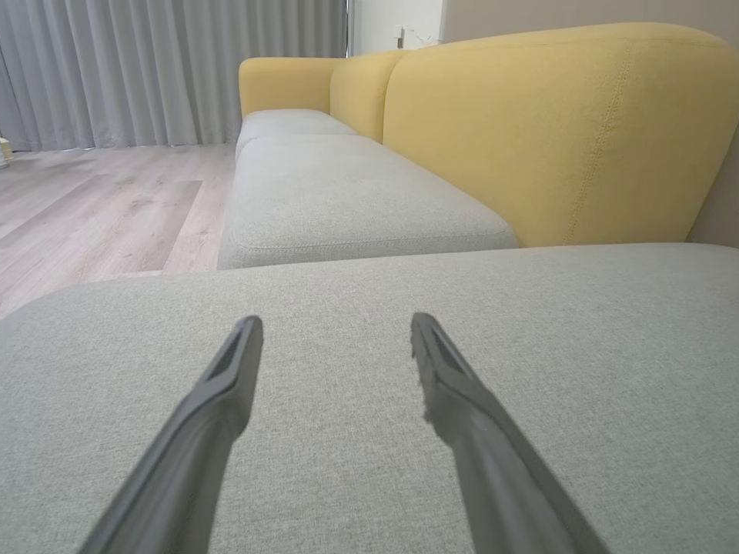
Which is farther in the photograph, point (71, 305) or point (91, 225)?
point (91, 225)

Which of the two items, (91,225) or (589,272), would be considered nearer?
(589,272)

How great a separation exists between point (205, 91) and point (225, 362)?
388.3 cm

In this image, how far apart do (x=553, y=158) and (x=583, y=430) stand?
58.9 centimetres

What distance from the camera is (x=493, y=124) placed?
879mm

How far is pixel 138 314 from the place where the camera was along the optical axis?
0.360m

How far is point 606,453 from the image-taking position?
9.62 inches

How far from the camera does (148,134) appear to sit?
3.276 metres

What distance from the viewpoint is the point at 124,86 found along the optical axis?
306.6 centimetres

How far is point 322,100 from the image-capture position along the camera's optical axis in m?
2.687

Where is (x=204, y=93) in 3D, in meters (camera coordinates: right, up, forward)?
(-1.476, 1.649, 3.283)

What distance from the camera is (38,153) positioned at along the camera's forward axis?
9.708ft

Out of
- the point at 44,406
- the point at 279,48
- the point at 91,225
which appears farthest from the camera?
the point at 279,48

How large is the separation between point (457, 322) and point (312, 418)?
16.7cm

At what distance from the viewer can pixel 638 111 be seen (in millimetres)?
620

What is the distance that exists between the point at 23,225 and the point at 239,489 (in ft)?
6.639

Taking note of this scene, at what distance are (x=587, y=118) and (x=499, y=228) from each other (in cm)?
22.2

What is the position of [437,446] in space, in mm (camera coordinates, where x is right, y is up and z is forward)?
(43, -109, 239)

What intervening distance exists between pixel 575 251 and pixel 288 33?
356.2 centimetres

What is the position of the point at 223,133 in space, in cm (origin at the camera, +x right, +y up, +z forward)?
(-136.9, 135.1, 346.1)

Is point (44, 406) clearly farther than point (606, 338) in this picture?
No

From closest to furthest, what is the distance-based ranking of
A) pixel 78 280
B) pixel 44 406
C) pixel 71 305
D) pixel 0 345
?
pixel 44 406 → pixel 0 345 → pixel 71 305 → pixel 78 280

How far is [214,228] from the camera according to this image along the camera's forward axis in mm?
1566
